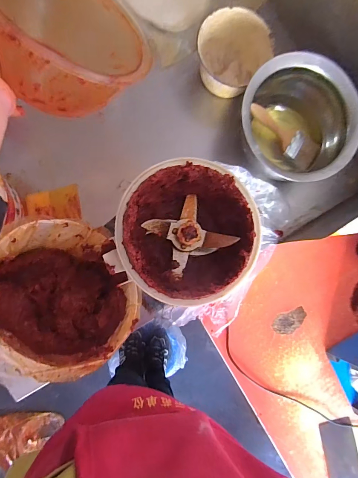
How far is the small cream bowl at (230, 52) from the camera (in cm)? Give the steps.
Opposite edges: (232, 7), (232, 98)
Real size ≈ 20.2 cm
Size in pixels = 98 - 7 = 91 px
Focal length ≈ 300 px
Depth = focal length * real size / size in pixels = 300 * 20.2 / 91 = 66.6 cm
